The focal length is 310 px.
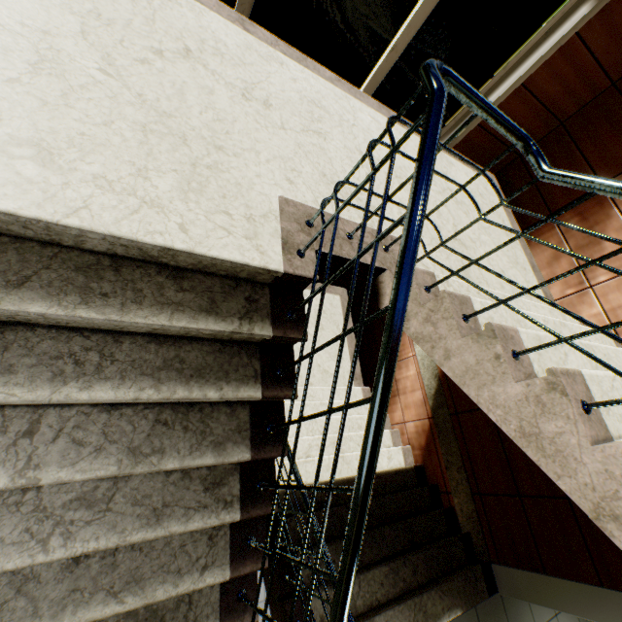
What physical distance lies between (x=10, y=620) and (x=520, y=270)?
4493 mm

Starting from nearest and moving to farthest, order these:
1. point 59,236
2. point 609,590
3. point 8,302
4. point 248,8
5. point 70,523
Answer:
point 8,302 → point 59,236 → point 70,523 → point 248,8 → point 609,590

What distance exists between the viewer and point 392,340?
3.46ft

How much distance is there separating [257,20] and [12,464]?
11.6 feet

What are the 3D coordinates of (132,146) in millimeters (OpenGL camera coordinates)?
(-846, 782, -1476)

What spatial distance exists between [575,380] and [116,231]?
6.56 ft

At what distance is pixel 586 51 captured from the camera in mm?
3064

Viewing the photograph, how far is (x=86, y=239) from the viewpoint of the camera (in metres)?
1.29

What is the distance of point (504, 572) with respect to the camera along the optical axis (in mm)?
3639

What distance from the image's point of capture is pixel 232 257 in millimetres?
1514

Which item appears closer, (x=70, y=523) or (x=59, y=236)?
(x=59, y=236)

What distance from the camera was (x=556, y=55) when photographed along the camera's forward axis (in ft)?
10.1

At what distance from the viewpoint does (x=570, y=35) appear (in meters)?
2.91

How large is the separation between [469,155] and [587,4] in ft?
4.97

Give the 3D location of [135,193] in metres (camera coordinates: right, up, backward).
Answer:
(-0.78, 0.52, -1.38)

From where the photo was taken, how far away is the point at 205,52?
6.81ft

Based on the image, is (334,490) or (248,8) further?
(248,8)

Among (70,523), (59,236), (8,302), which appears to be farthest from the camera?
(70,523)

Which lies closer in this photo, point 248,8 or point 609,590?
point 248,8

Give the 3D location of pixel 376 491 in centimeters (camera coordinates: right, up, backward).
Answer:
(88, -242, -417)

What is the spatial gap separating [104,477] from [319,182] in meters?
2.03

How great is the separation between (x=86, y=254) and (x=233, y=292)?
0.65 meters

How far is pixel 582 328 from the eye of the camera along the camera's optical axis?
105 inches
